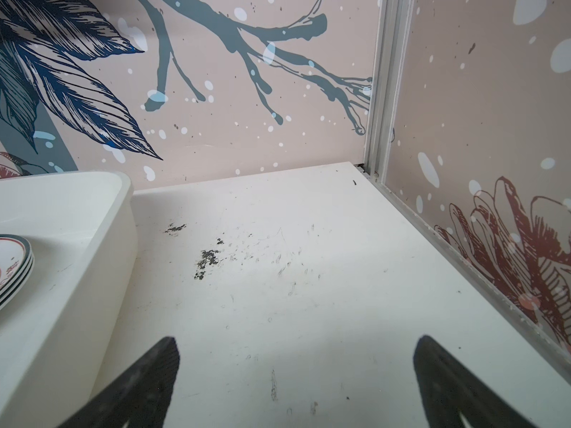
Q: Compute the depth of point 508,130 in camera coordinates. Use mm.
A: 243
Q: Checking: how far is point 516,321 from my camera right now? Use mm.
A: 260
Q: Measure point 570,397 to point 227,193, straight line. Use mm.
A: 438
